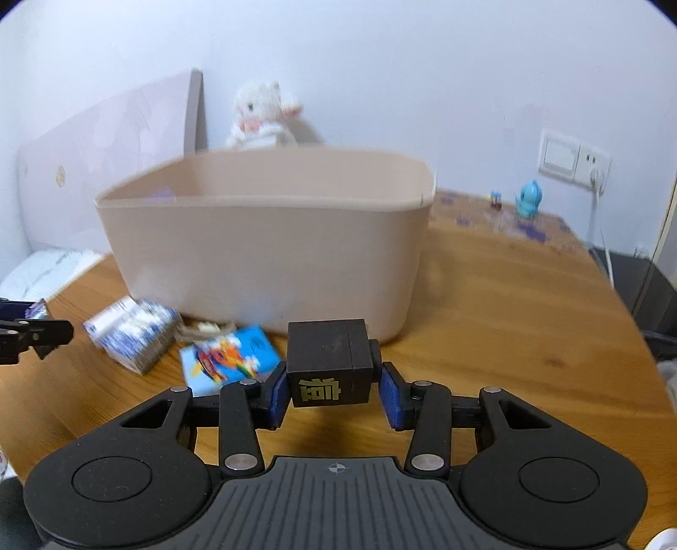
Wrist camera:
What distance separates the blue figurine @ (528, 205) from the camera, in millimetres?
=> 507 millimetres or so.
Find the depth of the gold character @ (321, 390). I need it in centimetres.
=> 12.4 centimetres from the camera.
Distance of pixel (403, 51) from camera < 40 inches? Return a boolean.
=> True
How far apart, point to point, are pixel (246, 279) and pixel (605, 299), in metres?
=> I'd say 0.422 metres.
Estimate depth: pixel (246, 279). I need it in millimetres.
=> Roughly 210 millimetres.
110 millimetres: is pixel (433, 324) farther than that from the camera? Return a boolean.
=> True
